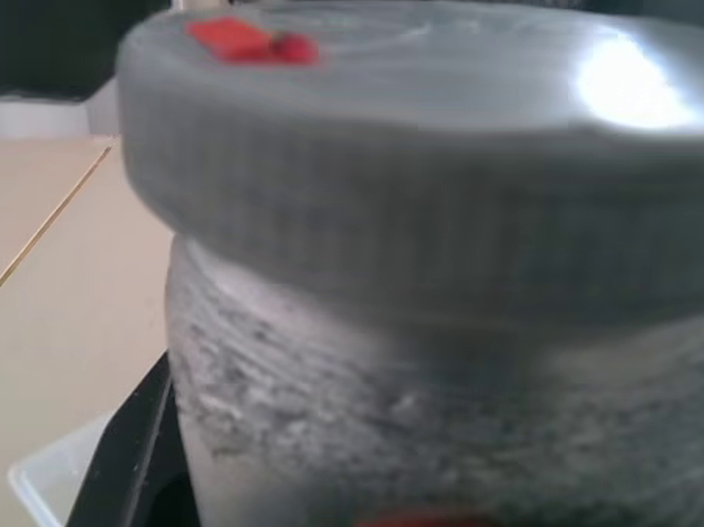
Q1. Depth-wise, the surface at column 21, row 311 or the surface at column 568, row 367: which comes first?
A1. the surface at column 568, row 367

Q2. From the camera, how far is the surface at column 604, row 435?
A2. 2.3 inches

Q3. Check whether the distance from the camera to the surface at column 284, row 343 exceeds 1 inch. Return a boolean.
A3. true

